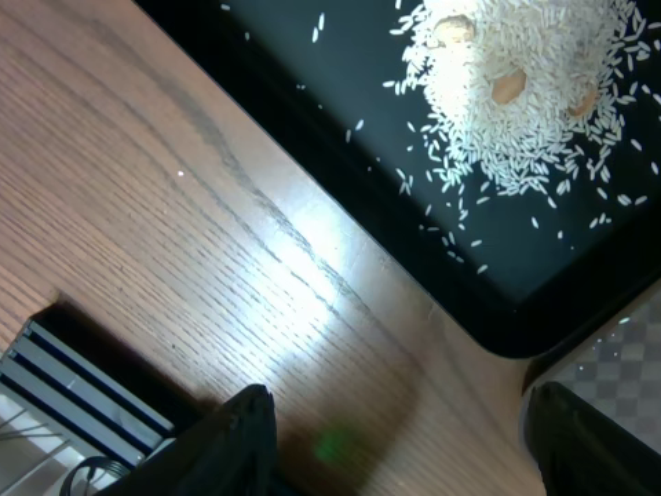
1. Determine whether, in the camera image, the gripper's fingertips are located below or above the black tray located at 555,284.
Below.
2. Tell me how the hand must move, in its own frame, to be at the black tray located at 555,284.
85 mm to the right; 52 mm down; 139 mm forward.
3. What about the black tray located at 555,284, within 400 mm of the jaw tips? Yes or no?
Yes.
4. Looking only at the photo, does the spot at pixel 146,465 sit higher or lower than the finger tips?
Lower.
